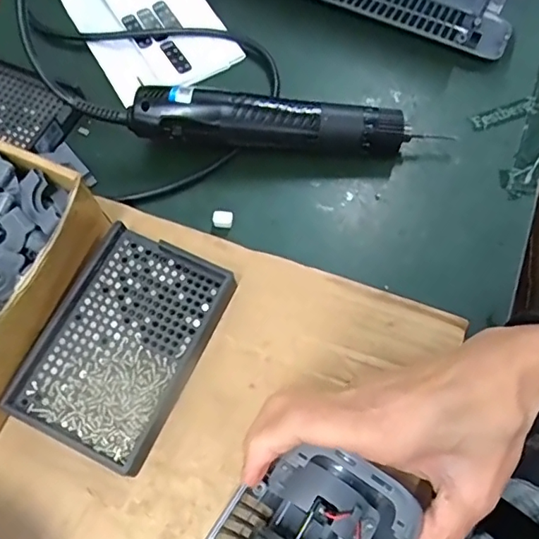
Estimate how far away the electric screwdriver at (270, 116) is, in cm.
38.1
